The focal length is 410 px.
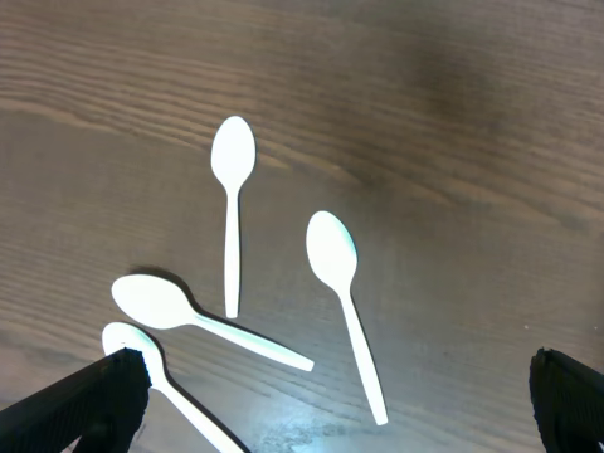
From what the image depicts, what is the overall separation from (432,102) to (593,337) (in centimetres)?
22.3

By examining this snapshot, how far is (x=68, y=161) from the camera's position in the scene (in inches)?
14.70

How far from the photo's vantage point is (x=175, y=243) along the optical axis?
347 millimetres

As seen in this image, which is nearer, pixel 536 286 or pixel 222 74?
pixel 536 286

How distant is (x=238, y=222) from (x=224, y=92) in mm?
116

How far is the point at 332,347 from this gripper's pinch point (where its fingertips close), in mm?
230

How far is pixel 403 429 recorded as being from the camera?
30.0 centimetres

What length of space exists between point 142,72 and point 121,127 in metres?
0.054

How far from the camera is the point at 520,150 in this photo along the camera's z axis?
0.318 metres

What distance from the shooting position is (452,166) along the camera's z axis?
1.064ft

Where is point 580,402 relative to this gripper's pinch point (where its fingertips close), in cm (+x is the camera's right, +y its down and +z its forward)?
(4.6, -0.1, -2.3)

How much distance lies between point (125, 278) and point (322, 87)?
23.0cm

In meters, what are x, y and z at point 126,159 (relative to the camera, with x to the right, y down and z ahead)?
(-0.151, -0.058, 0.366)

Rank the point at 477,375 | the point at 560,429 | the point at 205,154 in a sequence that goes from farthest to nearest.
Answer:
the point at 205,154 > the point at 477,375 > the point at 560,429

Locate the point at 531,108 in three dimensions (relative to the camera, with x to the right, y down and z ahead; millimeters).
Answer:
(190, -97, 322)

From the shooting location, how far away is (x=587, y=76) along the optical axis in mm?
319

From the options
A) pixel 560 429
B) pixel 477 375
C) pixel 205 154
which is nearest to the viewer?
pixel 560 429

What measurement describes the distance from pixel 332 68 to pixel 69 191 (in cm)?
25.2

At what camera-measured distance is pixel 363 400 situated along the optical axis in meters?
0.307

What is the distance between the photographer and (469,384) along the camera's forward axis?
11.71 inches

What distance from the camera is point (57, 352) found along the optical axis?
0.348 meters

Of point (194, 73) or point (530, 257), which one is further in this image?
point (194, 73)

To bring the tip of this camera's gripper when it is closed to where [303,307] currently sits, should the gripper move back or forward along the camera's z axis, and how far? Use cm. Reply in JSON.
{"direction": "forward", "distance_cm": 22.9}

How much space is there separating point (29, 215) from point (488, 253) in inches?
15.26

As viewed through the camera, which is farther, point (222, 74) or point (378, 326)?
point (222, 74)

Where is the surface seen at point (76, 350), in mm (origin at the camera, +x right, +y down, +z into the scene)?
(-183, 101, 346)

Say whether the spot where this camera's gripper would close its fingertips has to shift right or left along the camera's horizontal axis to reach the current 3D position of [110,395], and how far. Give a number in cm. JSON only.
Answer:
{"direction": "left", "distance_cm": 4.5}
